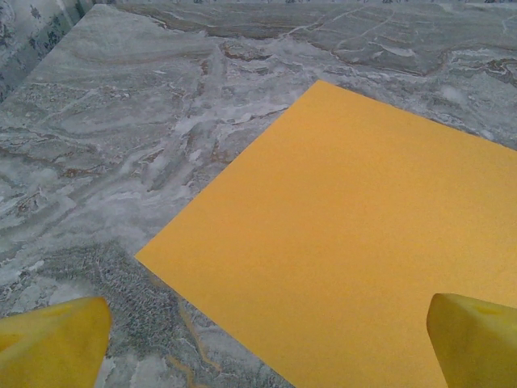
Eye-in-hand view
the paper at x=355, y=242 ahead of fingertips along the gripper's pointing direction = 7.5 cm.
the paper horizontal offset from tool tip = 4.8 cm to the right.
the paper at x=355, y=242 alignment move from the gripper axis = 4.8 cm to the right and 2.6 cm down.
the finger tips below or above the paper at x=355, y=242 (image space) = Below.
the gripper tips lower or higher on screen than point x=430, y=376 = Higher.
